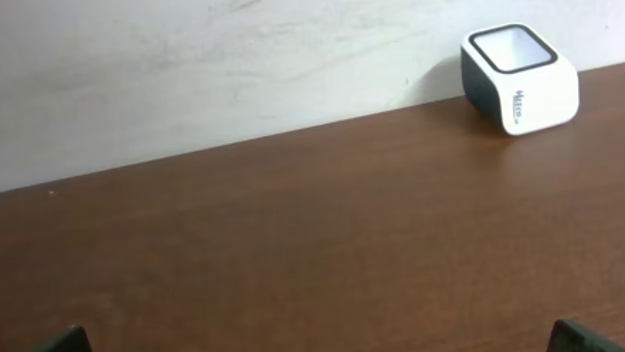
**Question:** Of the surface at [332, 315] and the pale wall seen at [223, 27], which has the smaller depth?
**Answer:** The surface at [332, 315] is closest.

**Question:** Can the camera see the scanner right now? Reply YES or NO.
**Answer:** YES.

**Question:** Give the depth of the surface at [9, 101] relative to the camera.
**Answer:** Around 60.6cm.

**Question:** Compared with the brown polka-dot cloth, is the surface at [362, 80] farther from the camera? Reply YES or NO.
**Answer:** The camera can't see the brown polka-dot cloth from here.

